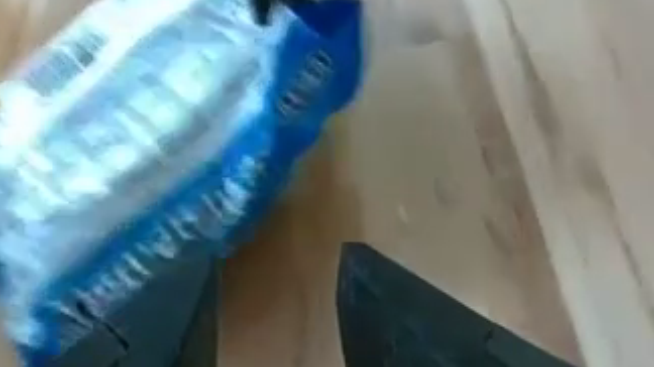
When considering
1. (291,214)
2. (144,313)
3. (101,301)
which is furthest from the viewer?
(291,214)

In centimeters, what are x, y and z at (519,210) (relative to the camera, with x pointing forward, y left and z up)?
(18.0, -4.9, -0.7)

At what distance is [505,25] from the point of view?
21.5cm

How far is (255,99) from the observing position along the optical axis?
15.7 centimetres

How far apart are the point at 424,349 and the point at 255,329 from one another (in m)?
0.107

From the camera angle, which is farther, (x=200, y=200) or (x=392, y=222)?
(x=392, y=222)

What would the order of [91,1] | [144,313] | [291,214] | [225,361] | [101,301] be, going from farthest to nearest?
[91,1] → [291,214] → [225,361] → [101,301] → [144,313]

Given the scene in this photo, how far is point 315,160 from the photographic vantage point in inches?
7.88

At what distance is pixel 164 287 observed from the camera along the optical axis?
0.273 ft

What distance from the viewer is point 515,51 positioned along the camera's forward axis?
208 mm

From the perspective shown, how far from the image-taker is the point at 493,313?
0.547ft

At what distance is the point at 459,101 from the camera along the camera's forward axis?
202mm

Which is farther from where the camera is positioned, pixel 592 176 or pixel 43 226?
pixel 592 176

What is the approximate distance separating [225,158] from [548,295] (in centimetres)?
8.4

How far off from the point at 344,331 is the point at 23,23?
23.3 cm

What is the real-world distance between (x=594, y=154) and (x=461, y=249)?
0.146ft

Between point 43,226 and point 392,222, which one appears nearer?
point 43,226

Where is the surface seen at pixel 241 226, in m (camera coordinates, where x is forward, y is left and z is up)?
(0.159, 0.021, -0.011)

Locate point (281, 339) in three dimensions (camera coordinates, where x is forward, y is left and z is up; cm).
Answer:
(17.2, 1.2, -4.1)

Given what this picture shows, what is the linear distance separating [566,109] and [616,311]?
5.9cm

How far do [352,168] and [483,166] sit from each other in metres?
0.036

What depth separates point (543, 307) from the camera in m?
0.165

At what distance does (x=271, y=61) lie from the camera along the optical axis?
0.154m
